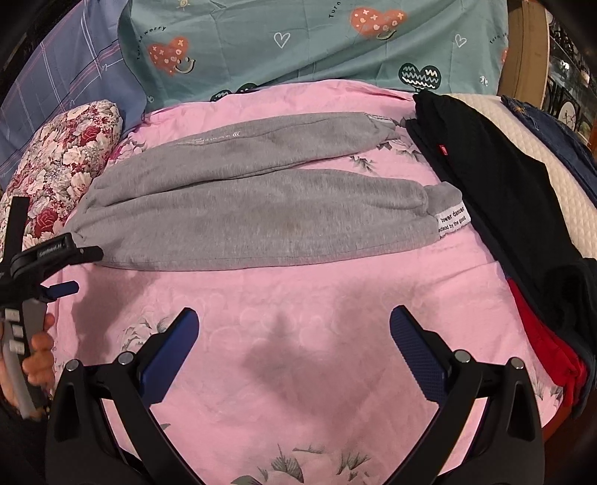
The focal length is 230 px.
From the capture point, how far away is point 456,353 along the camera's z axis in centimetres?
6.4

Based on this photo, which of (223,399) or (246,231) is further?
(246,231)

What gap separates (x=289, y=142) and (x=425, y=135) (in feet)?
0.90

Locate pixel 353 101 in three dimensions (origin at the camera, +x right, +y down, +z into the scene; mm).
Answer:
(145, -360, 489)

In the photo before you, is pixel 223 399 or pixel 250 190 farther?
pixel 250 190

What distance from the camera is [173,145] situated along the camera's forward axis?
0.41 metres

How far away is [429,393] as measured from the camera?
62 mm

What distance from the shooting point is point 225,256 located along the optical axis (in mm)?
251

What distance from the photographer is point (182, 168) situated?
13.52 inches

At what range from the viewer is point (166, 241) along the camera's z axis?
274 mm

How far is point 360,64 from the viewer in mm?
480

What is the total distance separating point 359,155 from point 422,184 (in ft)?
0.40

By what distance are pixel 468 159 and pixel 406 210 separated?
7.88 inches

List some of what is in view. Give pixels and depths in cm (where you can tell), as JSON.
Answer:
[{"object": "floral pillow", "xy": [63, 167]}, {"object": "pink bedsheet", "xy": [299, 316], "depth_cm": 21.6}, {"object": "white label", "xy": [452, 221], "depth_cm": 24.8}]

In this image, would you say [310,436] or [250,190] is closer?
[310,436]

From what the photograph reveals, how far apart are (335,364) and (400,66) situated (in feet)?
2.50

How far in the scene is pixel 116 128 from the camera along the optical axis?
1.568 ft

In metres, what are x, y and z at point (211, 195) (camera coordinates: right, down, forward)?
(-0.126, -0.071, 0.319)
